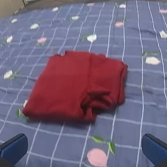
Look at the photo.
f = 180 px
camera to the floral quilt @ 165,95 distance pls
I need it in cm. About 45 cm
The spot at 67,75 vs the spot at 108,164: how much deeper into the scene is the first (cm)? About 18 cm
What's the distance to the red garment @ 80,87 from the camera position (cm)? About 48 cm
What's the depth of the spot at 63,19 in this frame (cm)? About 94 cm
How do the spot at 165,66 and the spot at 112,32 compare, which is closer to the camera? The spot at 165,66
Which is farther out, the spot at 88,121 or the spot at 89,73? The spot at 89,73
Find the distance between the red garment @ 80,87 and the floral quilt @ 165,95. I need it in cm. About 24 cm
